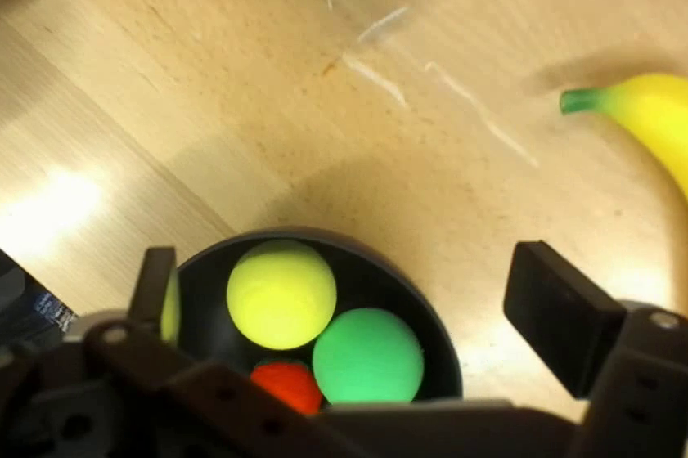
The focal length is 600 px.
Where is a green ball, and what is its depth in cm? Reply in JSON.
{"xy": [370, 356], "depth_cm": 31.2}
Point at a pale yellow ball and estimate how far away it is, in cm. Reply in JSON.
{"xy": [281, 295], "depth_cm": 30.0}
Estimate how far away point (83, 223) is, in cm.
37.7
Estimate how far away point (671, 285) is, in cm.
31.5
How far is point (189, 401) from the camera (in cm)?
8.9
